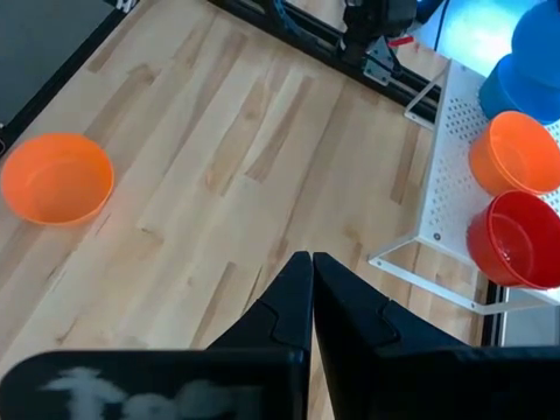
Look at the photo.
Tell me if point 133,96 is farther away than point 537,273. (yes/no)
Yes.

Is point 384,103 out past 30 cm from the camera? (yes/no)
Yes.

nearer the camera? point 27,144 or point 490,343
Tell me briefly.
Of point 27,144 and point 490,343, the one in front from the camera's view is point 27,144.

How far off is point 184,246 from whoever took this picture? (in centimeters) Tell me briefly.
From the viewpoint of this photo, point 184,246 is 50.6 cm away.

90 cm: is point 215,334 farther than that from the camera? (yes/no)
No.

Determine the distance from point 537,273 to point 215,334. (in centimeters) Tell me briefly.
The 3D distance between point 537,273 and point 215,334 comes to 40.1 cm.

